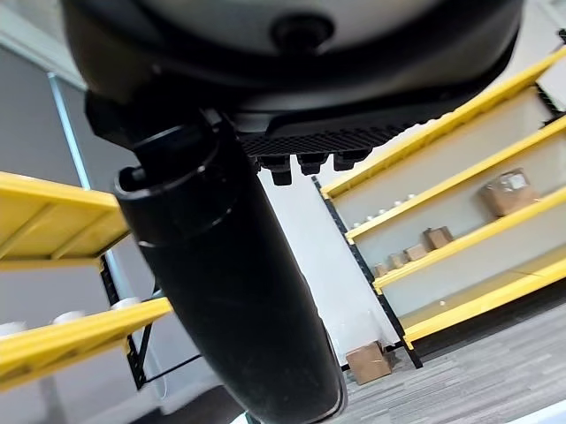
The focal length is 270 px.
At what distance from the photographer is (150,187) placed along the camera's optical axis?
0.187 ft

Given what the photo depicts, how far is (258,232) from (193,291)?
21mm

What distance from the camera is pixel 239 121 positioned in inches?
2.42

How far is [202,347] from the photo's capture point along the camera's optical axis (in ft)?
0.236

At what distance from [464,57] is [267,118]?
0.137 ft

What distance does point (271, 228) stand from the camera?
0.223 feet

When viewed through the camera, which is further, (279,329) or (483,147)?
(483,147)

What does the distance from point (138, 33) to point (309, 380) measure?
95mm

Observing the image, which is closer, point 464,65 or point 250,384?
point 464,65

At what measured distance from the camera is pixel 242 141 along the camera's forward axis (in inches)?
2.71

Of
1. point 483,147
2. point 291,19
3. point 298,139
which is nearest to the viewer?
point 291,19

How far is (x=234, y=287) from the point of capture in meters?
0.065

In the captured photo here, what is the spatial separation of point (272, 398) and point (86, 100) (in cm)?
9.4

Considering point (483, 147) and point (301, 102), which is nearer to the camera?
point (301, 102)

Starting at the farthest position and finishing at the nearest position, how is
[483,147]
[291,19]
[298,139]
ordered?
[483,147]
[298,139]
[291,19]

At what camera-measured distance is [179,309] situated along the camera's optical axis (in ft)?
0.222

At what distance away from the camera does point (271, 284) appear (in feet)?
0.223

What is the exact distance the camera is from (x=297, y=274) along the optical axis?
0.075 metres

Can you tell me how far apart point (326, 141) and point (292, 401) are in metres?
0.081

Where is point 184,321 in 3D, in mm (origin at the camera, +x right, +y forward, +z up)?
(-26, 69, -27)

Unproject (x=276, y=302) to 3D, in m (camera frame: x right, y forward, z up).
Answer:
(-0.002, 0.070, -0.022)

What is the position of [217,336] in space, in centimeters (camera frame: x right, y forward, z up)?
(-1.7, 6.9, -3.0)

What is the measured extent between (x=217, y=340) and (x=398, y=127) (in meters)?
0.073
